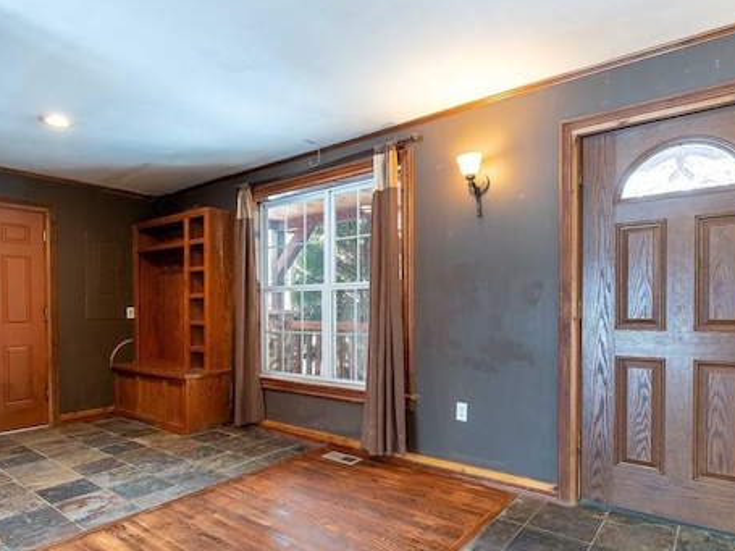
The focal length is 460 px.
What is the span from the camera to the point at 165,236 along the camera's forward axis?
4.91 m

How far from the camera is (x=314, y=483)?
2769 mm

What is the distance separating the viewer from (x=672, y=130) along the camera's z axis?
2.46m

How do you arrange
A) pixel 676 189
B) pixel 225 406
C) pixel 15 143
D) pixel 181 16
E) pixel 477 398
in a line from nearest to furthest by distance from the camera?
pixel 181 16
pixel 676 189
pixel 477 398
pixel 15 143
pixel 225 406

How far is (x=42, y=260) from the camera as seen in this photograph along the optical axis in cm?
419

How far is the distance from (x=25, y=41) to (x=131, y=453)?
2.69 metres

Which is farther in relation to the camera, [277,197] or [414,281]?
[277,197]

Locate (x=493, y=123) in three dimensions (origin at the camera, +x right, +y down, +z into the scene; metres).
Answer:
(0.76, -0.91, 2.97)

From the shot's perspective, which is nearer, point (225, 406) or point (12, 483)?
point (12, 483)

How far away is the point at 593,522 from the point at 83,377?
14.7ft

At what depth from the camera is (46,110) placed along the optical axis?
2913 millimetres

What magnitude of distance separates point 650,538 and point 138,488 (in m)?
2.79

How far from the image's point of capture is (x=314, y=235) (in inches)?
155

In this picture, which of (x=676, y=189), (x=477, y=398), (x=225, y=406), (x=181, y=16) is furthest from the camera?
(x=225, y=406)

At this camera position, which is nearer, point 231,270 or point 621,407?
point 621,407

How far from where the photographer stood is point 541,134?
279 centimetres

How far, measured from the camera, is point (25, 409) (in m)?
3.95

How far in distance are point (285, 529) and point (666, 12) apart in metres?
2.93

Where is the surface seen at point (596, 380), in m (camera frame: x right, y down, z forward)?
(1.25, 0.58, 2.56)

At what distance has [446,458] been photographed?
2.97 metres

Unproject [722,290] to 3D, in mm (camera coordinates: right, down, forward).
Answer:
(1686, 82, 2300)

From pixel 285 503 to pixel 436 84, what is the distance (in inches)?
99.0

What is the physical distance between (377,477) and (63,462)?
7.37 feet
